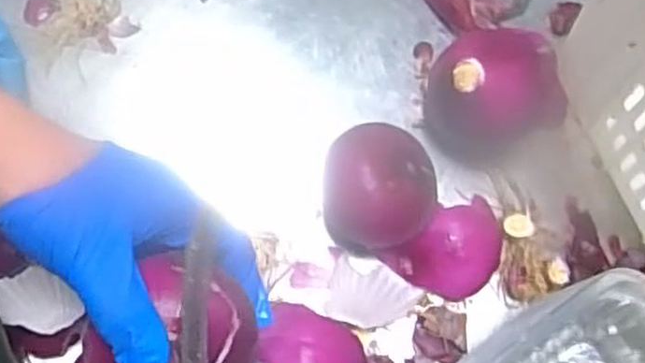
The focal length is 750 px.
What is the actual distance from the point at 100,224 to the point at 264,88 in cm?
24.7

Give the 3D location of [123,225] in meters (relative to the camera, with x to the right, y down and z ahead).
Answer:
(-0.082, 0.018, 0.311)

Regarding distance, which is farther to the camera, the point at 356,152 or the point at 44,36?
the point at 44,36

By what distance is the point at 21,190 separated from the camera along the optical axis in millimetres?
308

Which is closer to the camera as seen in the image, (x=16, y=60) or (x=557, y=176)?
(x=16, y=60)

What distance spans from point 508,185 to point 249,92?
7.62 inches

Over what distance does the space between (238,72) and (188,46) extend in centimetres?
4.1

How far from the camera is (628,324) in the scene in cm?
40.0

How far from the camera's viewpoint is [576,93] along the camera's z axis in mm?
534

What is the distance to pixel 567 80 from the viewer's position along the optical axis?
1.775ft

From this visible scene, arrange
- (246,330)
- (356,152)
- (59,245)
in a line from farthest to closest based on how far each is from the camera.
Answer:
(356,152), (246,330), (59,245)

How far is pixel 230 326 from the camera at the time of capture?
0.332 m

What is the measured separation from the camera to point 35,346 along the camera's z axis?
0.484m

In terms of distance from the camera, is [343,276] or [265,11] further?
[265,11]

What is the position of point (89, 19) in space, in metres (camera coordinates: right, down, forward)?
(-0.166, -0.116, 0.537)

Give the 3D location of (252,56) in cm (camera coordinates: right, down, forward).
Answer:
(-5.0, -9.0, 54.1)

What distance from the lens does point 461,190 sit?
511mm

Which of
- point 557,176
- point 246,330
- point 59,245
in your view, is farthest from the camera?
point 557,176

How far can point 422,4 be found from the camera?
55.2 centimetres

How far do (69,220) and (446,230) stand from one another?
0.812 ft

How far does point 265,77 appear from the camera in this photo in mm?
538

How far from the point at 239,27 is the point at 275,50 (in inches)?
1.23

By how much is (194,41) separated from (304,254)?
17.6cm
